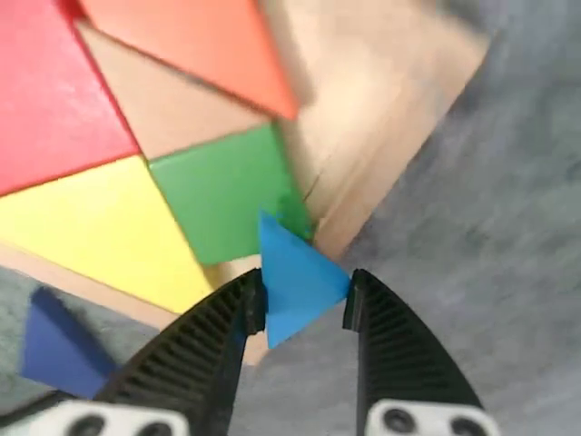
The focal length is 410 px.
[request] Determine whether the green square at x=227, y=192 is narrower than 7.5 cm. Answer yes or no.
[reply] yes
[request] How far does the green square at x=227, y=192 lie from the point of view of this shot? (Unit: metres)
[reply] 0.112 m
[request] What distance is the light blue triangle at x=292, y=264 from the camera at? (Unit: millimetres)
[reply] 113 mm
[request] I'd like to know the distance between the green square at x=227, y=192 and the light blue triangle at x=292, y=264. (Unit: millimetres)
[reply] 27 mm
